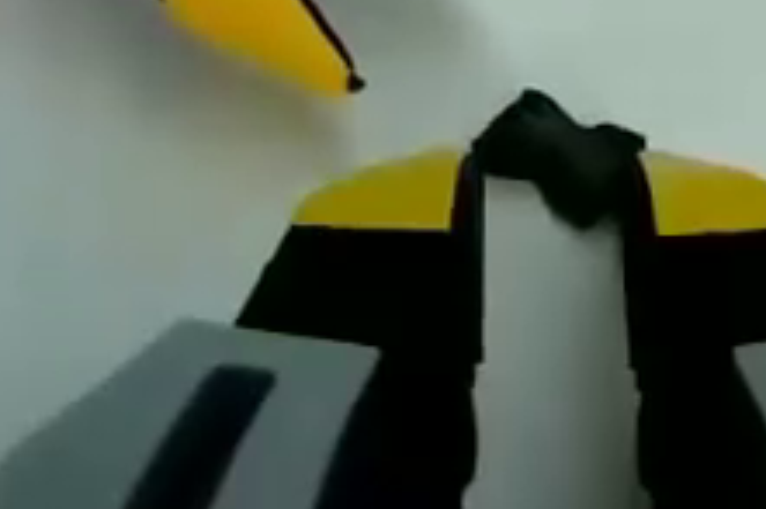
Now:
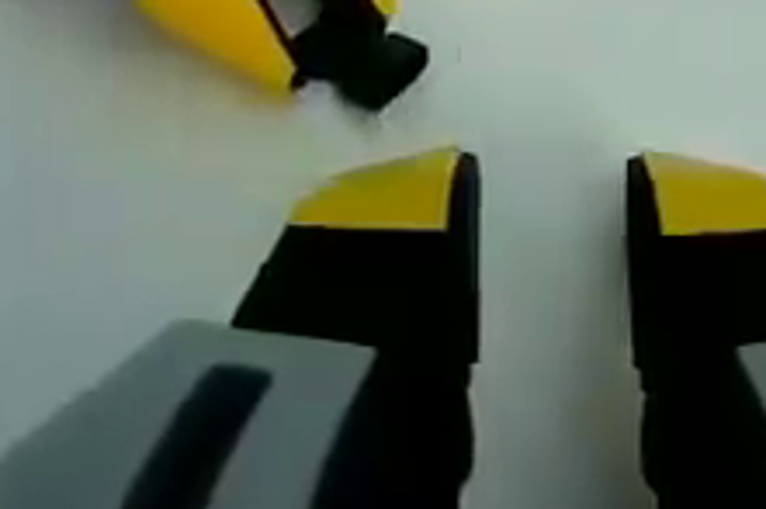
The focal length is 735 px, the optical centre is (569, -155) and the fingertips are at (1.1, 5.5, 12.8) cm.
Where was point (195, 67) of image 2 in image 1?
[233, 84]
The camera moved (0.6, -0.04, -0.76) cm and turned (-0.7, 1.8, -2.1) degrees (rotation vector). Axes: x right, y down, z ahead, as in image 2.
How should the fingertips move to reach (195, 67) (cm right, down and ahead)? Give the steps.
Same point in image 1: (233, 84)
Lens distortion: too large to triangulate
Depth ≈ 15.5 cm
Right of the camera ≈ -9.0 cm
Down from the camera ≈ 5.4 cm
From the fingertips = (right, down, depth) - fingertips = (-9.0, 5.4, 15.5) - (1.1, 5.5, 12.8) = (-10.1, -0.1, 2.7) cm
Between the fingers? no
